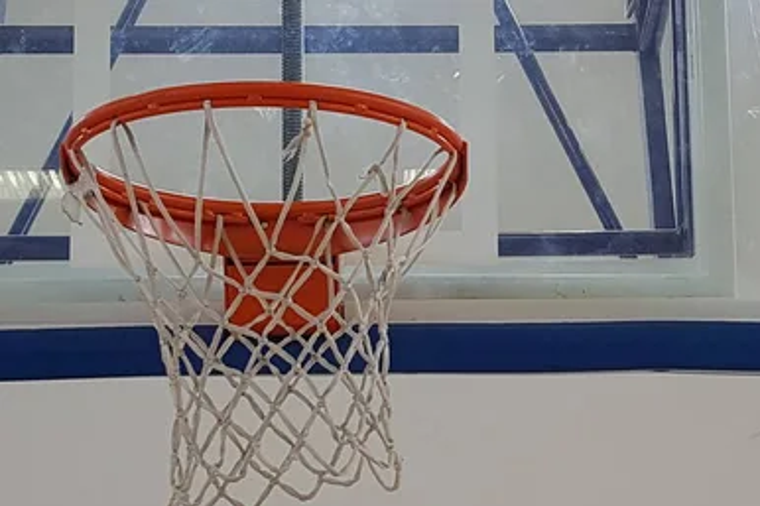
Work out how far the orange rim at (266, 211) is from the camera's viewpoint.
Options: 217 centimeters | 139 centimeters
217 centimeters
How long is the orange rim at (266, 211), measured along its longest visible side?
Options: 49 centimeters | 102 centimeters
49 centimeters
